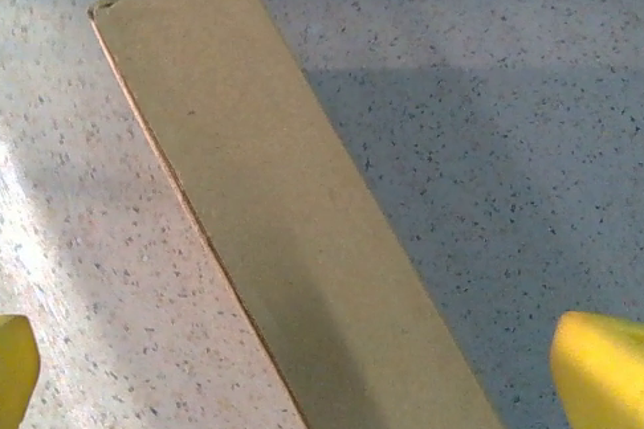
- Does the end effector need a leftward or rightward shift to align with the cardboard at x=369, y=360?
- right
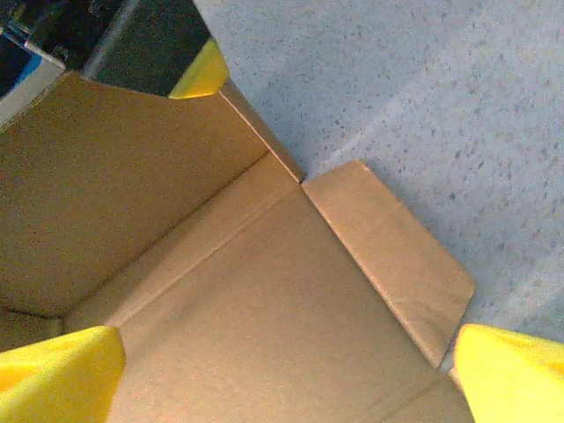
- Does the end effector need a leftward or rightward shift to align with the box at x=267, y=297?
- left
